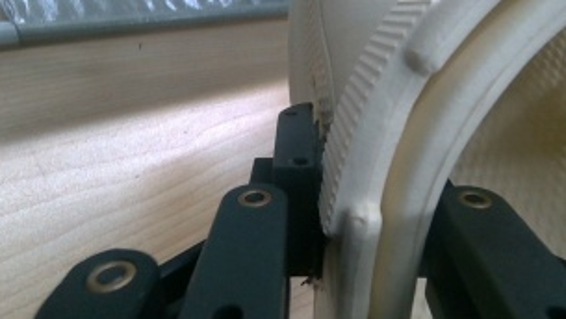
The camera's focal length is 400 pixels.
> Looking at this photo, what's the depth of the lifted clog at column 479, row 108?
2.6in
